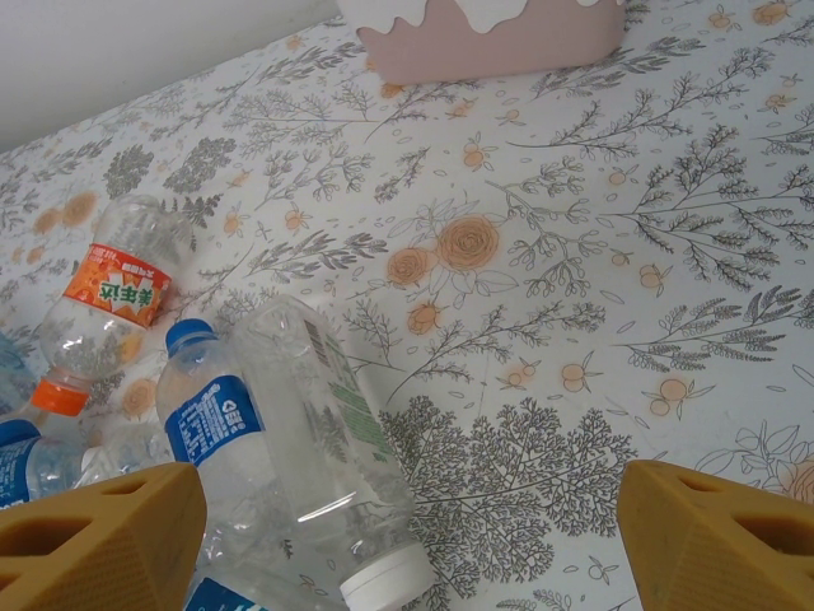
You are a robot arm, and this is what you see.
Q: Still short of the blue-labelled bottle near (219, 423) after the jaws advance 8 cm straight ahead? Return a boolean.
A: True
Q: What lateral correction lines the TCP up with the blue-labelled bottle near (219, 423) in centimetres? Round it.
A: Left 10 cm.
